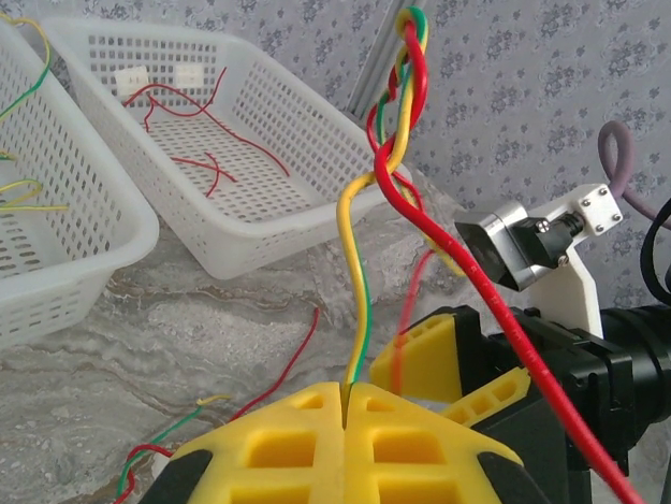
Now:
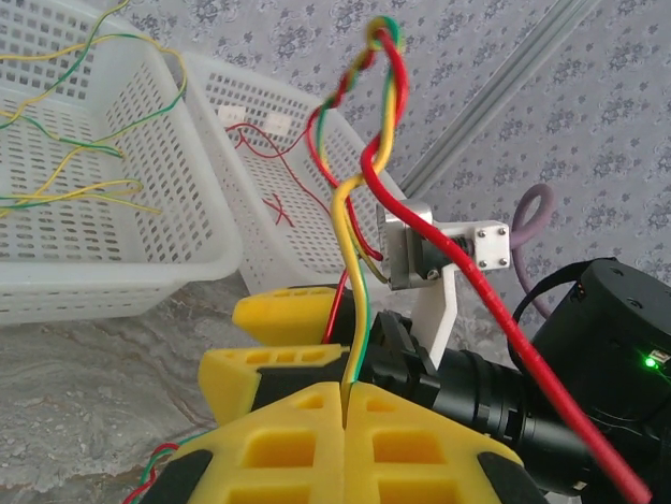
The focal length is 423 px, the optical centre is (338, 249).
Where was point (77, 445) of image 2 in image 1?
[41, 476]
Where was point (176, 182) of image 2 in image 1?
[72, 168]
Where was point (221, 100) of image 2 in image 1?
[114, 65]
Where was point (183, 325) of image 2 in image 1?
[133, 318]
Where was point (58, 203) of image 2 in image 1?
out of view
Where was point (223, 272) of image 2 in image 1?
[143, 251]
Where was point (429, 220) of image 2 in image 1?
moved
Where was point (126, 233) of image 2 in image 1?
[42, 241]
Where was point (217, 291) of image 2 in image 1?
[165, 273]
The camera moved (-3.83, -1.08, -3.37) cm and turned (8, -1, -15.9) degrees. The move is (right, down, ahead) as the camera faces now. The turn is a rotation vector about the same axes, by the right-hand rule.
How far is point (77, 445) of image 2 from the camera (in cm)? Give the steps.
Match in image 1: (41, 476)
Lens distortion: small
With the camera's turn undone = (41, 476) rotated by (-8, 1, 15.9) degrees = (-32, 455)
Parallax in x = -32 - 77 = -109 px
Pixels from centre = -32 - 338 = -370 px
Depth = (focal length * move right - pixels from centre * move ahead) / parallax = (423 * (-3.83) - (-370) * (-3.37)) / (-109) = (-1620.09 - 1246.9) / (-109) = -2866.99 / (-109) = 26.3 cm
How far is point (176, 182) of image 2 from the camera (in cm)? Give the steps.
Match in image 1: (72, 168)
Lens distortion: small
With the camera's turn undone = (72, 168) rotated by (-8, 1, 15.9) degrees = (112, 162)
Parallax in x = 112 - 176 = -64 px
Pixels from centre = 112 - 338 = -226 px
Depth = (focal length * move right - pixels from centre * move ahead) / parallax = (423 * (-3.83) - (-226) * (-3.37)) / (-64) = (-1620.09 - 761.62) / (-64) = -2381.71 / (-64) = 37.2 cm
